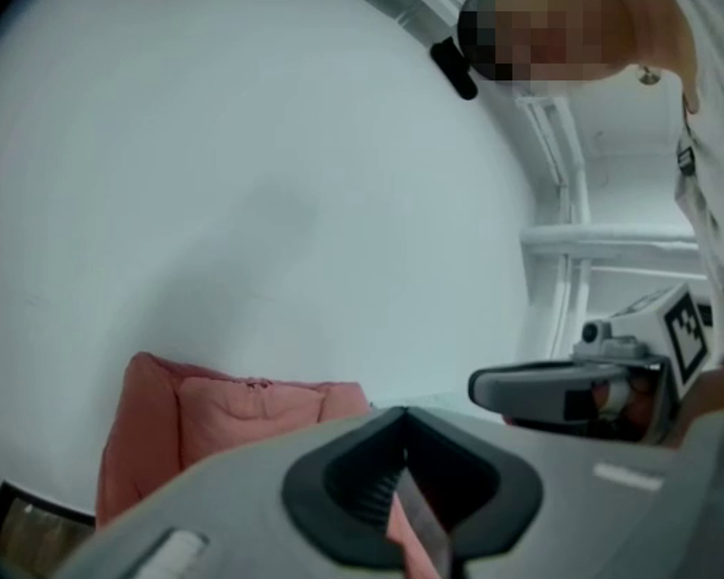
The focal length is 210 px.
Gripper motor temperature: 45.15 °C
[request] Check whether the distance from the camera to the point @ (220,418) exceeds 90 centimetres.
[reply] No.
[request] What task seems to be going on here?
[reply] A person seems to be using hand-held grippers to handle a piece of soft fabric.
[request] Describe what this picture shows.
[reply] A close view from a gripper shows its dark jaws in front of a soft padded item and a pale wall, with a person and another gripper device at the right.
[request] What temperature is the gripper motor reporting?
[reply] The gripper motor is reporting 45.15 °C.
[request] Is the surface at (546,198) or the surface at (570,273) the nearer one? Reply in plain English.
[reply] Looks like the surface at (570,273).
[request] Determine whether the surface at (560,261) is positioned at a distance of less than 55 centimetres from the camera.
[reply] No.
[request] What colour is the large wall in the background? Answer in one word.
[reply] White
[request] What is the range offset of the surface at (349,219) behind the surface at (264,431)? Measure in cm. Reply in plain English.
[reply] The surface at (349,219) sits 27.0 centimetres further back.
